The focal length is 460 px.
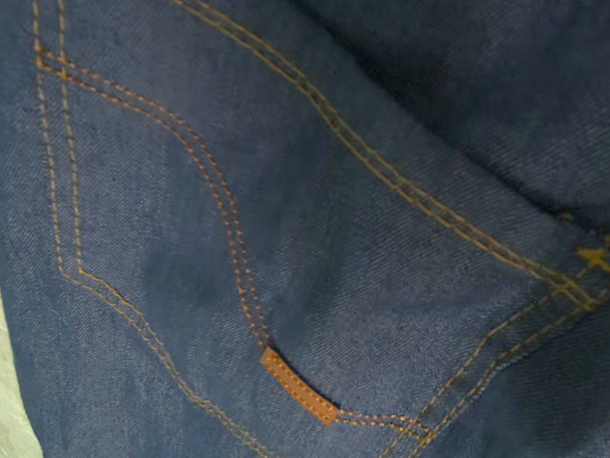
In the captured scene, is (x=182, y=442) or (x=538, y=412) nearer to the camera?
(x=538, y=412)

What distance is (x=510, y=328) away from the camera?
0.112 m

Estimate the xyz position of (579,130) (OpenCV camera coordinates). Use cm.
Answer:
(5.6, -1.9, 8.5)

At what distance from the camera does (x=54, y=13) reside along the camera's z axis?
0.551 ft

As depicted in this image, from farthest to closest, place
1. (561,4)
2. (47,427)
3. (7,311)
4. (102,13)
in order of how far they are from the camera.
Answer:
(47,427)
(7,311)
(102,13)
(561,4)

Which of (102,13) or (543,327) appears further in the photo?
(102,13)

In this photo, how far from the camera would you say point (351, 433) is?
0.505 feet

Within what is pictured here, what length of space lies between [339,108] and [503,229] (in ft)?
0.158

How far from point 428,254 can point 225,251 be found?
0.233 ft

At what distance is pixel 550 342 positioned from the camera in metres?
0.107

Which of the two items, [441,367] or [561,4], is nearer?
[561,4]

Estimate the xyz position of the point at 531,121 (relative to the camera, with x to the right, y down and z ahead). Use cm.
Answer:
(4.8, -2.1, 9.1)

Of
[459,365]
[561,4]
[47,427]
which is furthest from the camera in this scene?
[47,427]

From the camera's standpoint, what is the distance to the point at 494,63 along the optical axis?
3.65 inches

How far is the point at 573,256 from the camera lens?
9.5 centimetres

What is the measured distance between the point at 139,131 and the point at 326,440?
115 mm

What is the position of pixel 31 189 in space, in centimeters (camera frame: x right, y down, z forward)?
(-11.2, -1.4, 22.4)

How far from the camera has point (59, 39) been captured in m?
0.171

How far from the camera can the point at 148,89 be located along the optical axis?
0.151m

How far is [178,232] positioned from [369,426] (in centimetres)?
9.0

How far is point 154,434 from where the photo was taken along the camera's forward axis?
236 millimetres

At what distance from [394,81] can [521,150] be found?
3.3 centimetres

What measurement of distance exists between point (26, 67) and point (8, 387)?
252mm
